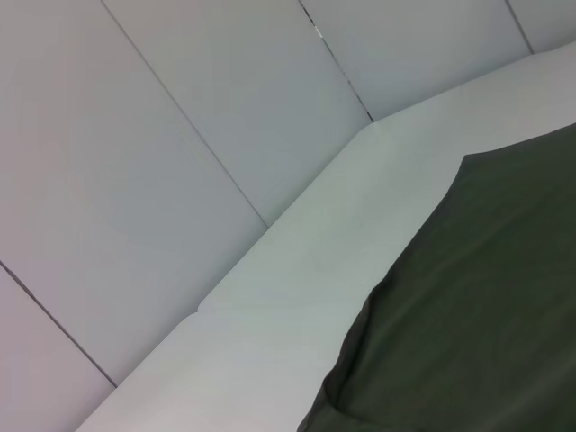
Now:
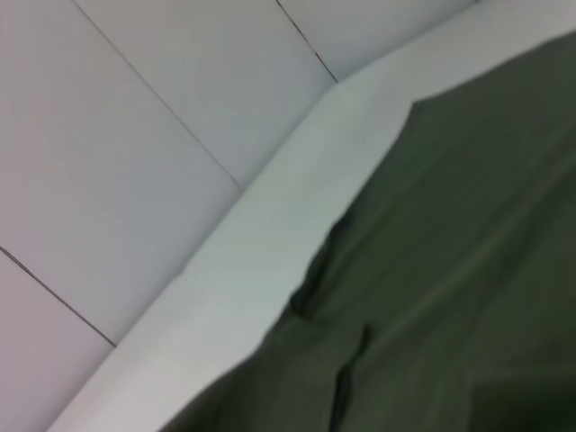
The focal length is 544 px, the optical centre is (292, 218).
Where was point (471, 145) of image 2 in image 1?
[542, 219]
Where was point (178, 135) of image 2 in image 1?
[205, 164]
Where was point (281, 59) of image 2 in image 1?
[318, 94]
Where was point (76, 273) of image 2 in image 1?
[83, 304]
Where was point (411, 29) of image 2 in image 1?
[460, 75]
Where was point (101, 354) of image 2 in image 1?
[99, 395]
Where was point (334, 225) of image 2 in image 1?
[374, 290]
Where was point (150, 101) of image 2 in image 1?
[180, 126]
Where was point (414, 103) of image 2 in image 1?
[467, 157]
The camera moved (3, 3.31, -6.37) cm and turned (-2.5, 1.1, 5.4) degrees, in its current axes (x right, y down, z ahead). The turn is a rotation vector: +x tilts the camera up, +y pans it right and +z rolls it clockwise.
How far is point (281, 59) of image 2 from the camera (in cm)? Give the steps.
In image 1: (318, 94)
Lens distortion: small
Corrected for the turn = (318, 94) rotated by (2.5, -1.1, -5.4) degrees = (295, 67)
Parallax in x = 295 - 281 = 14 px
Pixels from centre = 295 - 292 = 3 px
Depth = (focal length * move right - pixels from centre * move ahead) / parallax = (544 * 3 - 3 * (-6.37)) / 14 = (1632 - (-19.11)) / 14 = 1651.11 / 14 = 117.9 cm
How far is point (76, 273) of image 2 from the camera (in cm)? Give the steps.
In image 1: (83, 304)
Lens distortion: small
Corrected for the turn = (83, 304) rotated by (2.5, -1.1, -5.4) degrees = (80, 300)
Parallax in y = 300 - 273 = 27 px
Pixels from centre = 300 - 218 = 82 px
Depth = (focal length * move down - pixels from centre * move ahead) / parallax = (544 * 3.31 - 82 * (-6.37)) / 27 = (1800.64 - (-522.34)) / 27 = 2322.98 / 27 = 86.0 cm
